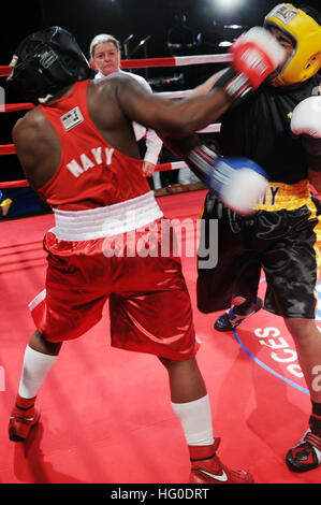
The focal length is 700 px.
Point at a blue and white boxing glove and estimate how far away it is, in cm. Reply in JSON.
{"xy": [230, 178], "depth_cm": 237.4}
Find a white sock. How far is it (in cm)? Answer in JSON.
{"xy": [34, 372], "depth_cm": 280.1}
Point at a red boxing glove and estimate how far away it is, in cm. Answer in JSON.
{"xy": [251, 61], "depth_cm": 228.3}
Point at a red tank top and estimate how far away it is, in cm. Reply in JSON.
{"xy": [87, 160], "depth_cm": 239.8}
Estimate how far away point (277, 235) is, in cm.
275.7
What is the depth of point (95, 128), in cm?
237.2
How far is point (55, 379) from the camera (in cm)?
330.9
